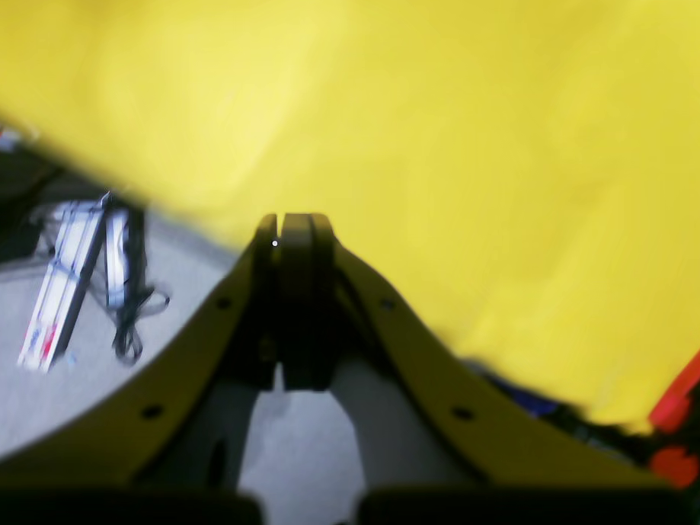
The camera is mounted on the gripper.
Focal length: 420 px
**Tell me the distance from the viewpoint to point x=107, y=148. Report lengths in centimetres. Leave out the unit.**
14

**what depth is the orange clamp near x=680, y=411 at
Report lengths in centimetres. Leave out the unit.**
24

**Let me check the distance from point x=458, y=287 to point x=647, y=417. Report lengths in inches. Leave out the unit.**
6

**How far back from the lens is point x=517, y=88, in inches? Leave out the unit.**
7

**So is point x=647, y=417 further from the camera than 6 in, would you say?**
yes

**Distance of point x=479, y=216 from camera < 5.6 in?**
no

